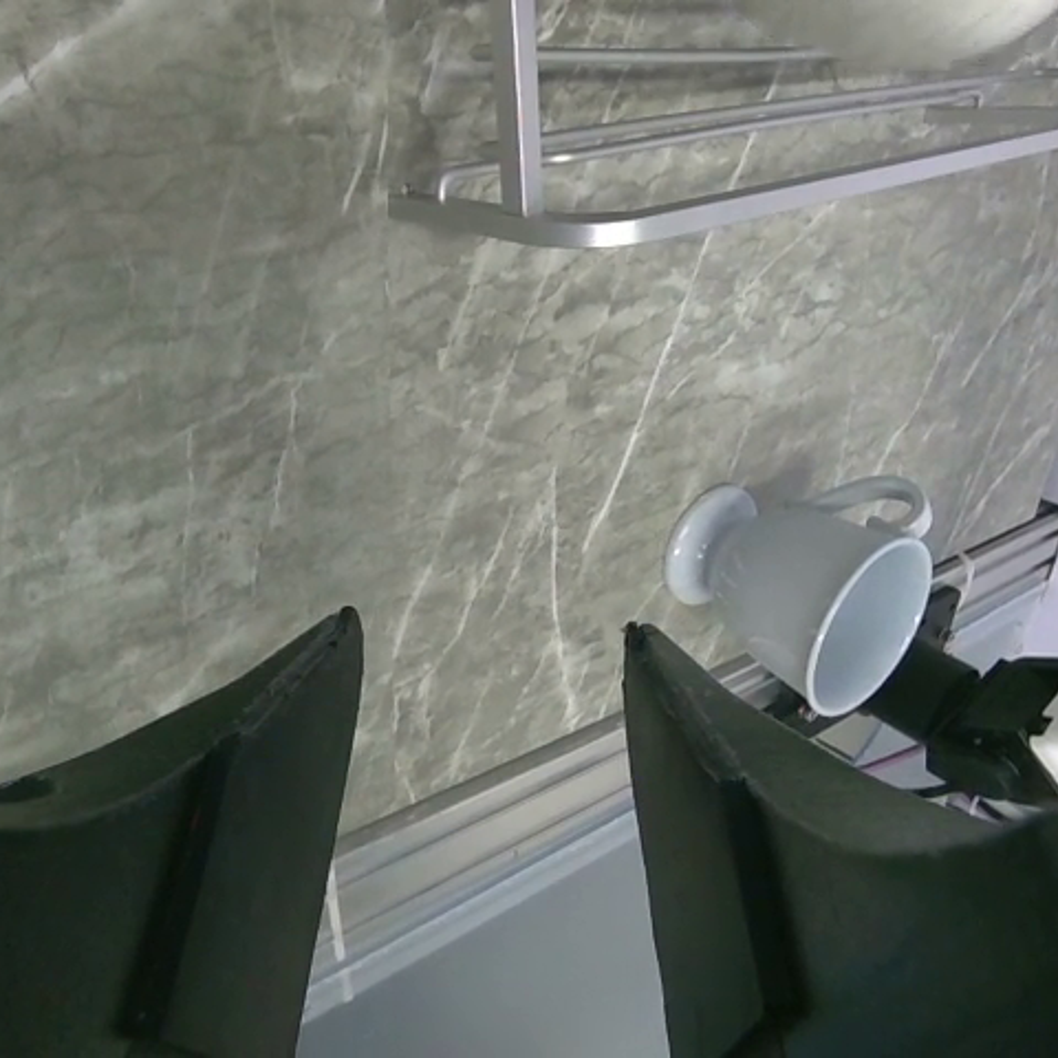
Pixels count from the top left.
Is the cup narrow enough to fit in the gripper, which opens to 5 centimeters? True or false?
False.

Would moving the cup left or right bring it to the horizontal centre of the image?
Left.

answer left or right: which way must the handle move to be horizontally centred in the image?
Left.

